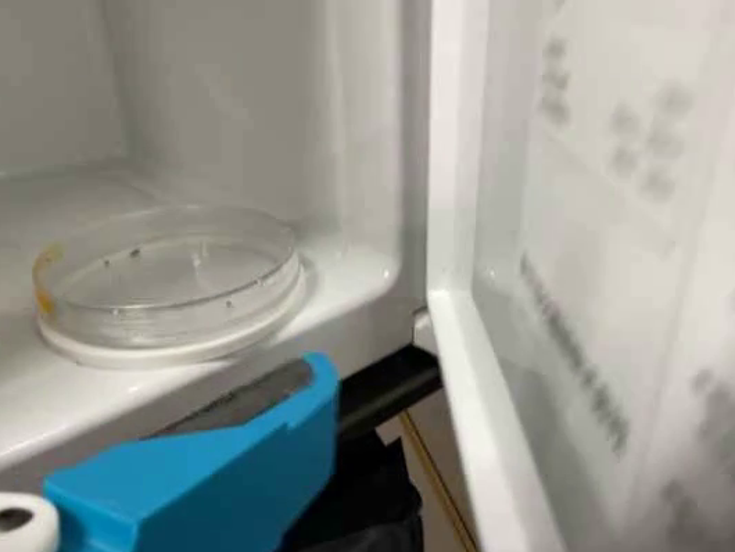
depth diff the spot at x=114, y=167 - the spot at x=372, y=60: 17 cm.
depth diff the spot at x=6, y=187 - the spot at x=46, y=321: 14 cm.
depth diff the spot at x=143, y=167 - the spot at x=450, y=235: 17 cm.
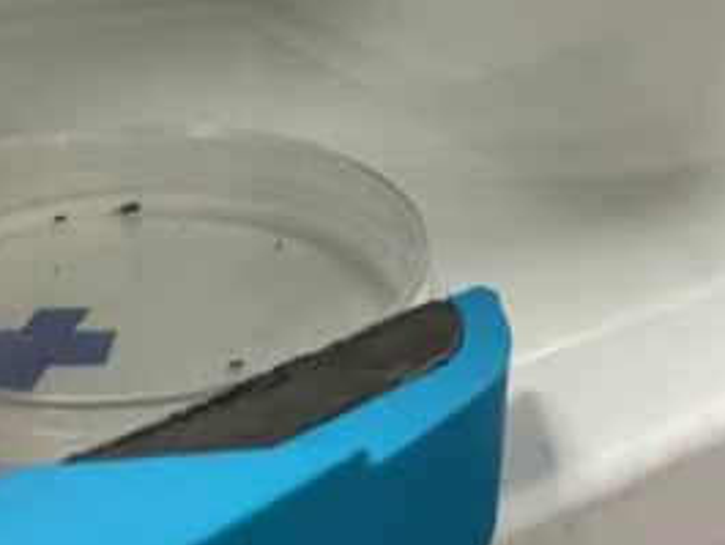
depth diff the spot at x=242, y=56 - the spot at x=502, y=31: 5 cm.
